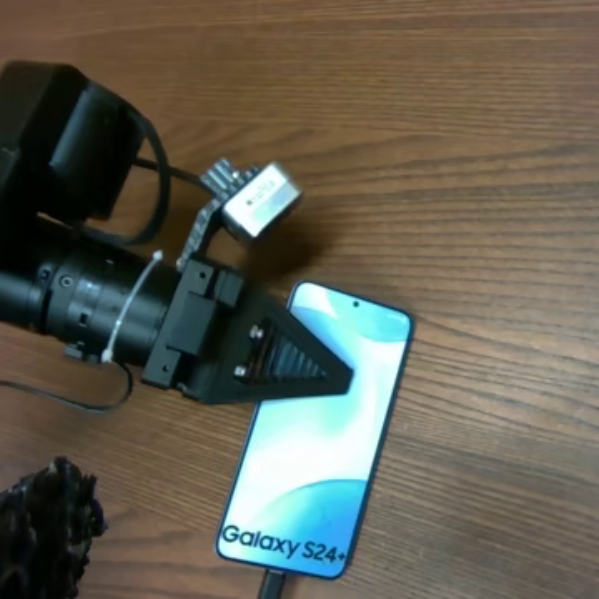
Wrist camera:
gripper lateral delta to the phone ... Left: 1.2 inches
